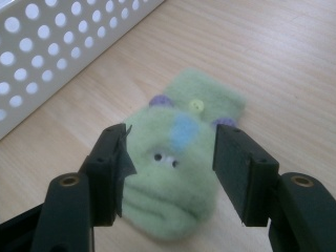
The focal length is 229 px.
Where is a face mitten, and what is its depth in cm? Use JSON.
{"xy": [177, 168], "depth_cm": 13.4}
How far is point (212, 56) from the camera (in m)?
0.206
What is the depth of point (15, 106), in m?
0.169
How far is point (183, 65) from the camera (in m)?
0.203
